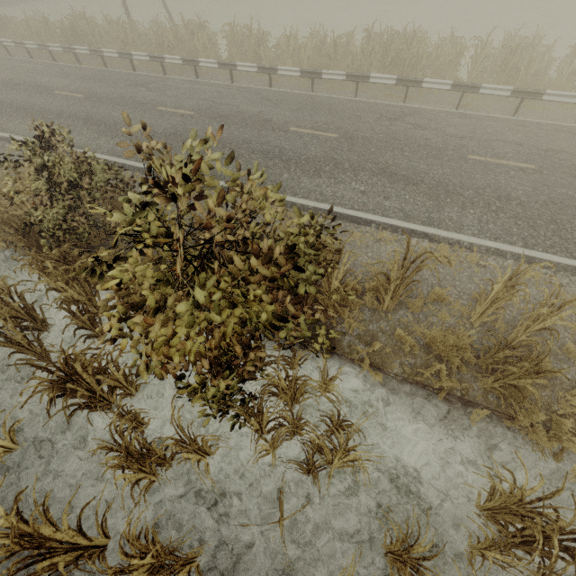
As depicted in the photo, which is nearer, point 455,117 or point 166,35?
point 455,117

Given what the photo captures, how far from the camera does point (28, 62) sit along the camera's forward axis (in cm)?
1656

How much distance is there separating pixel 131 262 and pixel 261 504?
3.98 metres

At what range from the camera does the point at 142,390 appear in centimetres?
544

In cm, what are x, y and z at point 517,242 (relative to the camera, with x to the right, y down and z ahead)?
(529, -105, 665)

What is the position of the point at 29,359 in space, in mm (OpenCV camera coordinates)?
(-4713, 1303, 5246)

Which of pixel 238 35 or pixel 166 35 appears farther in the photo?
pixel 166 35

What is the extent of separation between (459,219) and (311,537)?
725 centimetres

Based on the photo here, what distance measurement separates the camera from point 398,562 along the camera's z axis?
11.2ft

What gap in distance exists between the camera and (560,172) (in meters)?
8.08

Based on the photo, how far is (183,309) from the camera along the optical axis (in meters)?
2.75

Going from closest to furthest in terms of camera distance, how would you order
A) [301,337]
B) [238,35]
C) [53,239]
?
1. [301,337]
2. [53,239]
3. [238,35]

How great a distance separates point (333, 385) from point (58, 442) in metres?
4.78

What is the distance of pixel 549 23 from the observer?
21.4 metres

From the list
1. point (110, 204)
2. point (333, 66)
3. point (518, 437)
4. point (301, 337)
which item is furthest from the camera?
point (333, 66)

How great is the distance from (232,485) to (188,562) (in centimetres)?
101

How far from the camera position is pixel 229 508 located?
4.29m

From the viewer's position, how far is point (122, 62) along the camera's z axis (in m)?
16.6

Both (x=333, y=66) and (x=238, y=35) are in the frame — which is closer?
(x=333, y=66)

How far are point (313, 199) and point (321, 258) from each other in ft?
15.1

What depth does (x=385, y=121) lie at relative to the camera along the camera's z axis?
10.4 m

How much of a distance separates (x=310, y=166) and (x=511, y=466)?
825 centimetres

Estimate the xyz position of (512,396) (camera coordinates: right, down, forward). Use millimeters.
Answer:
(3646, 1761, 4676)
